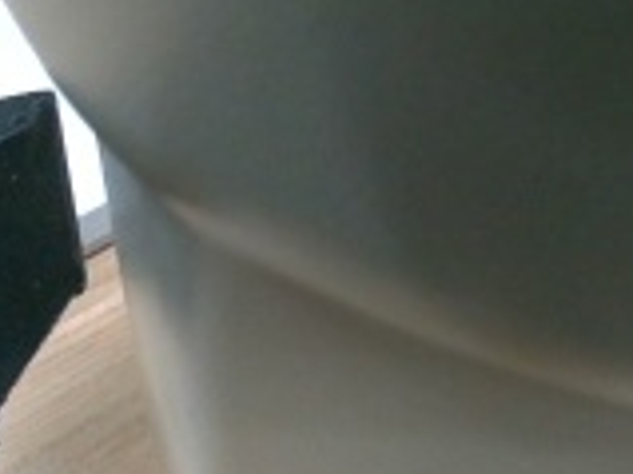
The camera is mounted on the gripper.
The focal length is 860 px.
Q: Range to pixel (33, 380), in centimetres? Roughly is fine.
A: Somewhere near 16 cm.
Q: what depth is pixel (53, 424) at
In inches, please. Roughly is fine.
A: Its depth is about 6 in.
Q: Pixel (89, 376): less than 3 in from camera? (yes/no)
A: No.
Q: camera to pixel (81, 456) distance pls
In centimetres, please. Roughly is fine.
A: The depth is 15 cm.
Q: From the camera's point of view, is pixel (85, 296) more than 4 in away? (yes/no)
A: Yes.
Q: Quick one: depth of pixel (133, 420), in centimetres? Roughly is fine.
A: Estimated at 15 cm.
